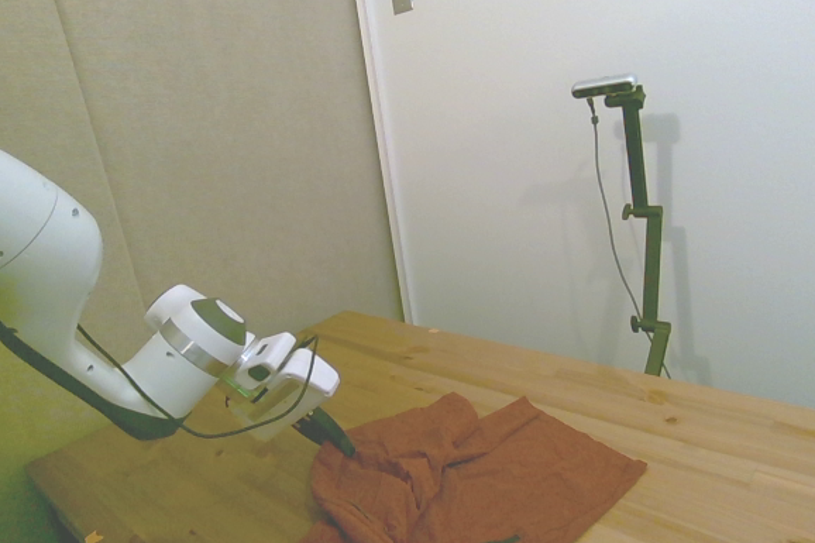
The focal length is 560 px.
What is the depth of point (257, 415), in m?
0.825
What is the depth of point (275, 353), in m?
0.739
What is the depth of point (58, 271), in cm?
49.6
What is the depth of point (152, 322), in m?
0.734
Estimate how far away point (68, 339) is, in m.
0.545
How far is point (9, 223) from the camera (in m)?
0.453
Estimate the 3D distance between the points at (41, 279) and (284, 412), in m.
0.394
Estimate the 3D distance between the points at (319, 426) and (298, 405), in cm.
5.1
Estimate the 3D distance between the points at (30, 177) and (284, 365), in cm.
37.2
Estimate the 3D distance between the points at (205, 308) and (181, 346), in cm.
5.1
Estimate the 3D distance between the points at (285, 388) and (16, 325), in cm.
34.0
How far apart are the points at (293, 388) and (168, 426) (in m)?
0.163
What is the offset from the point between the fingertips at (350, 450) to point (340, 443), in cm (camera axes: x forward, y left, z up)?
-1.9, 1.2, 1.7
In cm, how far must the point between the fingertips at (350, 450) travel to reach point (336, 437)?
3.7
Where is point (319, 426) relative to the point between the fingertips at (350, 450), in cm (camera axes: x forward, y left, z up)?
-2.9, 4.1, 4.5
